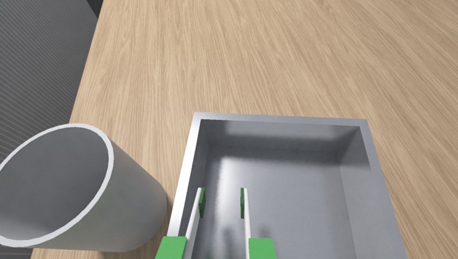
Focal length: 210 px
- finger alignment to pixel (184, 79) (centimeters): 6.6 left, 6.2 up
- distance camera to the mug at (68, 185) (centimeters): 17.9
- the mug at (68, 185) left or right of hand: left
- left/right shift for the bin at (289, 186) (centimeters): 6.5 right
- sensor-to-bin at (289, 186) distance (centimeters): 21.5
